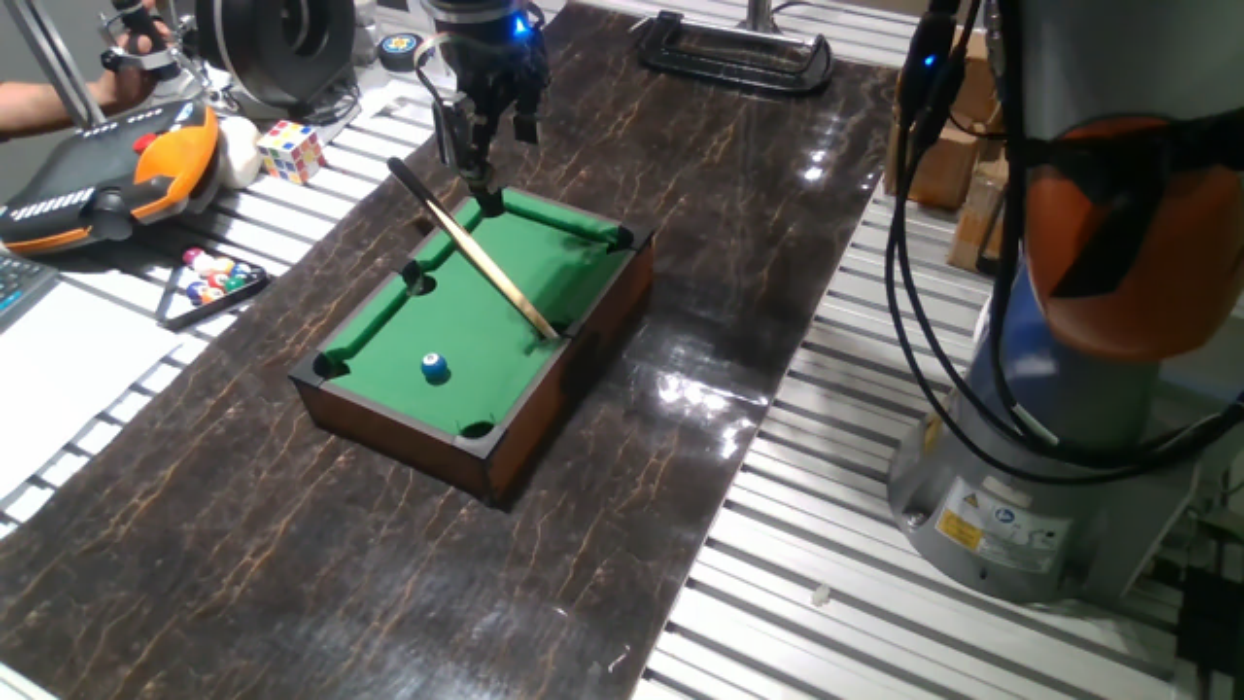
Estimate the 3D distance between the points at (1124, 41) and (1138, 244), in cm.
10.3
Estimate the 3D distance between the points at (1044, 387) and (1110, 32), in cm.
28.9
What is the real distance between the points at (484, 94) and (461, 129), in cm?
4.1
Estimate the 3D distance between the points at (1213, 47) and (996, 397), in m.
0.302
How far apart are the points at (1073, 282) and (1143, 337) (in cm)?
4.7
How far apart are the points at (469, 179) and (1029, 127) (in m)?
0.465
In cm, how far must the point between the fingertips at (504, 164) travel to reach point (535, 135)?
4.5
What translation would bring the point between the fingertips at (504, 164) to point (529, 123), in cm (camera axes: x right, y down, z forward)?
2.3, -4.1, 1.0
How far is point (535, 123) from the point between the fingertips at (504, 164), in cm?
4.9
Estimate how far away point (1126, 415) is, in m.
0.642
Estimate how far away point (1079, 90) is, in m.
0.467
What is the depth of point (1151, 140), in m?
0.454
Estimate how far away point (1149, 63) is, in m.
0.444
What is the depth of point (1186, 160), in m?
0.451
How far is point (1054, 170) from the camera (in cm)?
48.8
